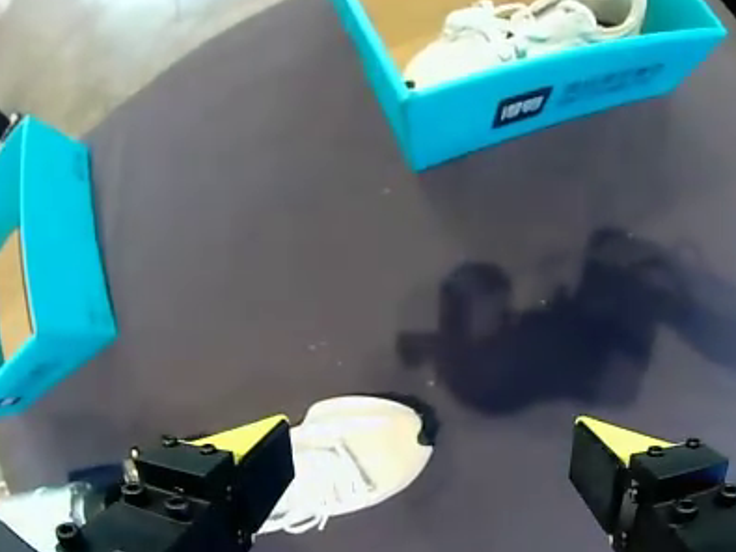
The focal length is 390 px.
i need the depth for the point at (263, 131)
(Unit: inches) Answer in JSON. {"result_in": 16.6}
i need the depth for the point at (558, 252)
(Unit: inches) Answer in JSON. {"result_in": 14.1}
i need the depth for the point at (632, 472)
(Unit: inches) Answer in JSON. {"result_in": 2.6}
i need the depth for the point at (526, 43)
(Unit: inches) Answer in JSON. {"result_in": 11.4}
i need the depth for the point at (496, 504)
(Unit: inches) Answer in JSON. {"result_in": 13.4}
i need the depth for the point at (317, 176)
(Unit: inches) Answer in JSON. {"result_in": 15.9}
